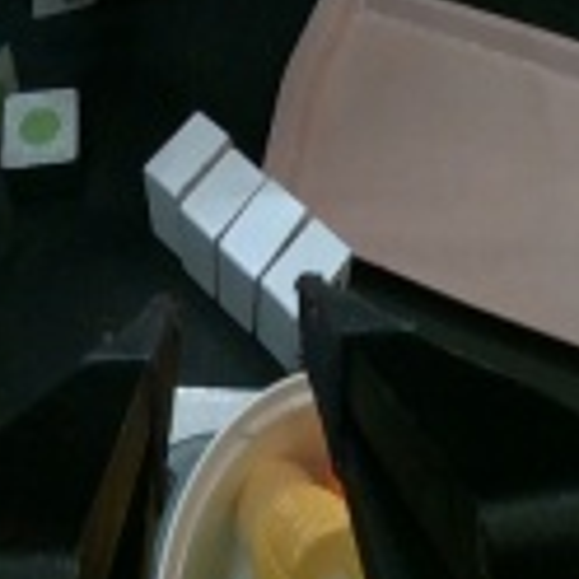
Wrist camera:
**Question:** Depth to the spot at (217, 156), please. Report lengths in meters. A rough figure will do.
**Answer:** 0.35 m from the camera.

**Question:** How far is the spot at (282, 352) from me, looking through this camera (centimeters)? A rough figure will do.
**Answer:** 35 cm from the camera.

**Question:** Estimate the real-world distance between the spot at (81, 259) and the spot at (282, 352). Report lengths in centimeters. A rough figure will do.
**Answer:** My estimate is 11 cm.

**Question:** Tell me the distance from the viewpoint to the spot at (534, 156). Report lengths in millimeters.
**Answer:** The spot at (534, 156) sits about 423 mm away.

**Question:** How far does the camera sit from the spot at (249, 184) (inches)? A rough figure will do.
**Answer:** Depth: 14 in.

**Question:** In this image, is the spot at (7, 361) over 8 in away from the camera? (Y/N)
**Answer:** Y

